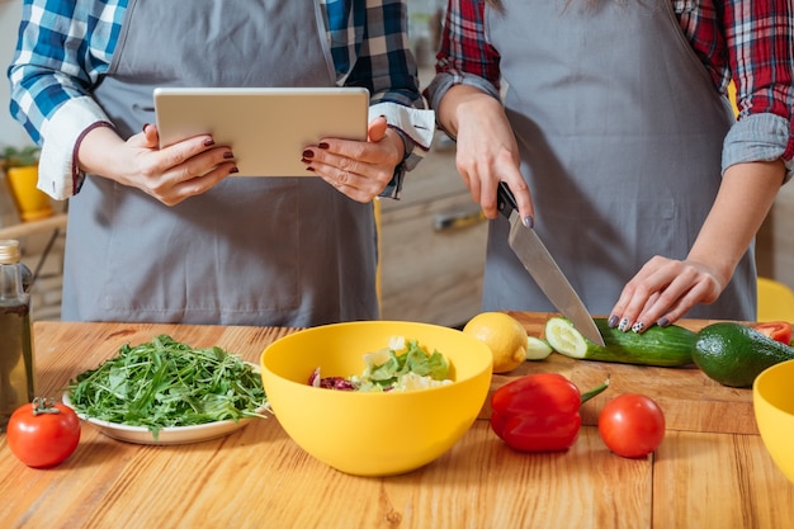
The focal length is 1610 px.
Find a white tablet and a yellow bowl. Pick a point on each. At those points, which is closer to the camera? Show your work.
White tablet: at (264, 121), depth ≈ 188.5 cm
Yellow bowl: at (373, 415), depth ≈ 159.4 cm
Depths: 159.4 < 188.5
Closer to the camera: yellow bowl
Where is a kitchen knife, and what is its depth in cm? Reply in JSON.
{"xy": [544, 268], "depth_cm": 198.3}
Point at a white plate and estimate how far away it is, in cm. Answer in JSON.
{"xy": [166, 433], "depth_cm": 169.7}
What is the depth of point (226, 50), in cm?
214.6
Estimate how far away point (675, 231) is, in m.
2.300
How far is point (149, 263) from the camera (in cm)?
220.5
